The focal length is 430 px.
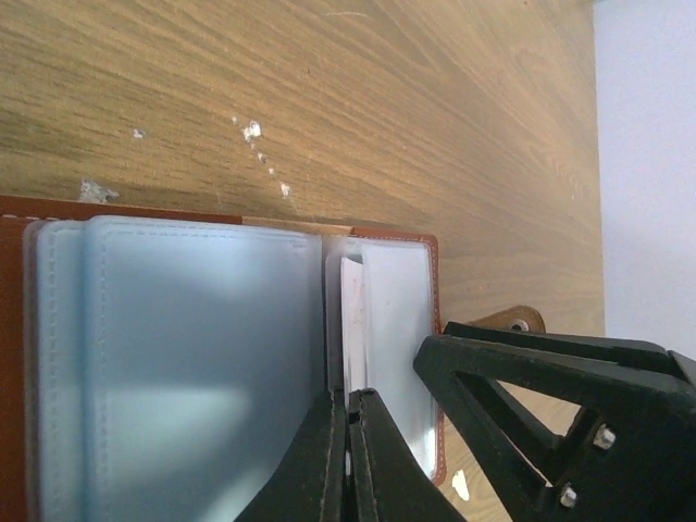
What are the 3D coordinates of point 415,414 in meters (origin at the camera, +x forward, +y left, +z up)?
(0.159, -0.026, -0.056)

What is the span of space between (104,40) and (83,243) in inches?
1.76

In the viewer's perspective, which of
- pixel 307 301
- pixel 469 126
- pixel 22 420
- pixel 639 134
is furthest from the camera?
pixel 639 134

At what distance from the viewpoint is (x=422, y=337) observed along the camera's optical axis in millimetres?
165

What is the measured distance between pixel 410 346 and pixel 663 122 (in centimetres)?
57.0

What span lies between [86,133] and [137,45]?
0.94 inches

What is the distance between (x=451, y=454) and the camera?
0.194 m

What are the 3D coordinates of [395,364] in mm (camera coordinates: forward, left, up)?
(146, -17, -34)

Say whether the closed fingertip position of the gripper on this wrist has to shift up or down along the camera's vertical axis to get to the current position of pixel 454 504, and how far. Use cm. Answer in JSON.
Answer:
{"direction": "down", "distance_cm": 7.5}

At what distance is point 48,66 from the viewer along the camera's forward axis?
0.078 m

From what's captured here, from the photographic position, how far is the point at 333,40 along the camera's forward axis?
0.462ft

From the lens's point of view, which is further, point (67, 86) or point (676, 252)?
point (676, 252)

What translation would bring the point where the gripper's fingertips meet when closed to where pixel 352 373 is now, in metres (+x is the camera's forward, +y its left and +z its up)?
(0.020, -0.001, 0.005)

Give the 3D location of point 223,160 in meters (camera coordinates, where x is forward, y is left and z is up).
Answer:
(0.106, 0.031, 0.026)

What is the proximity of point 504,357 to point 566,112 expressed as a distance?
0.350 metres

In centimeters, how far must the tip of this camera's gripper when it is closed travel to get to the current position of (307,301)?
3.0

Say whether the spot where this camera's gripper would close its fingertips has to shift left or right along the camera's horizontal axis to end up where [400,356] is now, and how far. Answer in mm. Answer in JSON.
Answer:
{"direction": "right", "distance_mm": 18}

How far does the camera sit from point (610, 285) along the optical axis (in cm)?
56.1

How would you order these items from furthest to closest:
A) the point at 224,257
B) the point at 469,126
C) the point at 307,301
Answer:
the point at 469,126 > the point at 307,301 > the point at 224,257

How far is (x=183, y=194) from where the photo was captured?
9.8 cm

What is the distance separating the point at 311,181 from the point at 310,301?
41mm

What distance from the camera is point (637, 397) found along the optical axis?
0.359 ft

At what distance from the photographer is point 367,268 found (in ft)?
0.447

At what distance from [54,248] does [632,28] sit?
2.341 ft

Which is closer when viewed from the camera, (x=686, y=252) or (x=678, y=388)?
(x=678, y=388)

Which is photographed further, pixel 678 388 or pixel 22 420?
pixel 678 388

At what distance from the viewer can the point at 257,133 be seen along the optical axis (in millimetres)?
115
